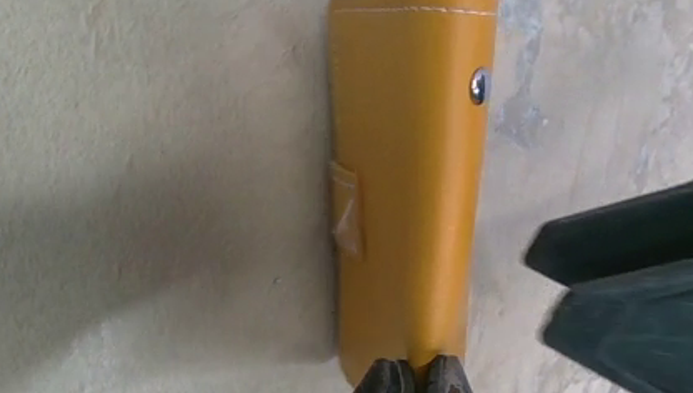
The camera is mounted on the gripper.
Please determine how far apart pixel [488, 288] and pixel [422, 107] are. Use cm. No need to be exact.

Looks like 15 cm.

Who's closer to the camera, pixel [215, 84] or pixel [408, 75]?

The nearer one is pixel [408, 75].

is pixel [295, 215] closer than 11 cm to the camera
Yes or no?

no

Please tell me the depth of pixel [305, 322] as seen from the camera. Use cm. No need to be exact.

That's 20 cm.

